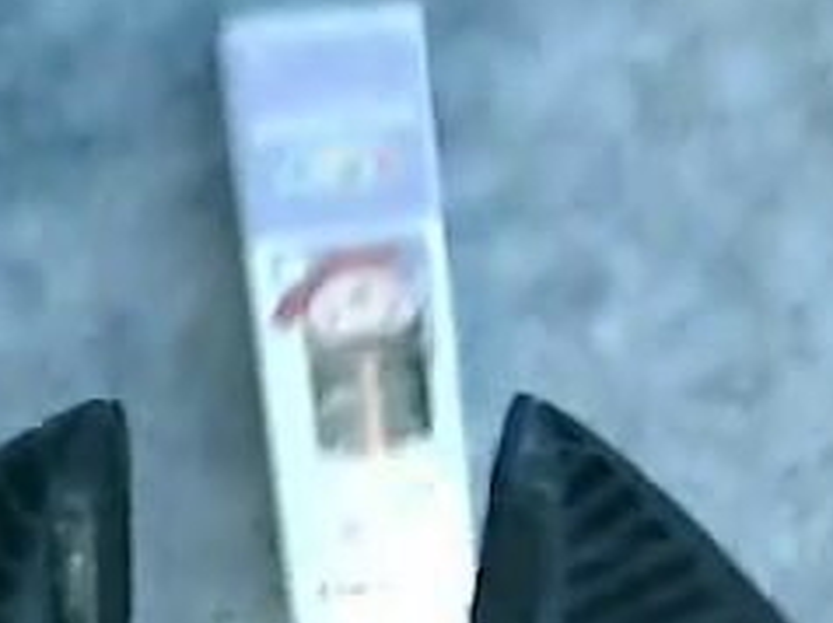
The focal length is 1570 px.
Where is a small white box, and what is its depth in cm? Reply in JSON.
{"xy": [330, 110], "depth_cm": 15.2}
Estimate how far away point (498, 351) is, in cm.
16.7
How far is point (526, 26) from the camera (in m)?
0.160
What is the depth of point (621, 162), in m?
0.164
